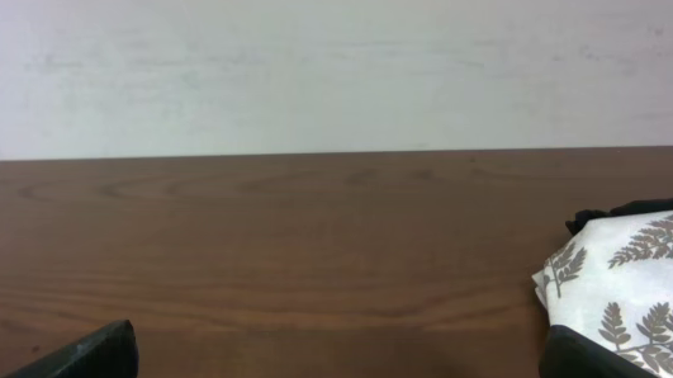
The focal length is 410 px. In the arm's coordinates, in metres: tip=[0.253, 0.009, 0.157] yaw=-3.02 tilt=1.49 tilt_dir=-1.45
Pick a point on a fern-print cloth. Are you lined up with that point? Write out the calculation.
Fern-print cloth: at (641, 284)
Where the gripper would land if lowered straight down: below the picture
Gap right in the picture ~ 0.179 m
Gap up in the picture ~ 0.132 m
Picture right, in the arm's axes = (cos(yaw), sin(yaw)) = (cos(-3.02), sin(-3.02)) = (-0.993, -0.121)
Picture up, in the arm's axes = (-sin(yaw), cos(yaw)) = (0.121, -0.993)
Move = gap right * picture right + gap up * picture up = 0.179 * (-0.993, -0.121) + 0.132 * (0.121, -0.993) = (-0.162, -0.153) m
New position = tip + move = (0.253, 0.009) + (-0.162, -0.153) = (0.091, -0.144) m
Distance to move = sqrt((-0.162)**2 + (-0.153)**2) = 0.223 m
Lined up (within 0.02 m)? 0.223 >= 0.02, so no
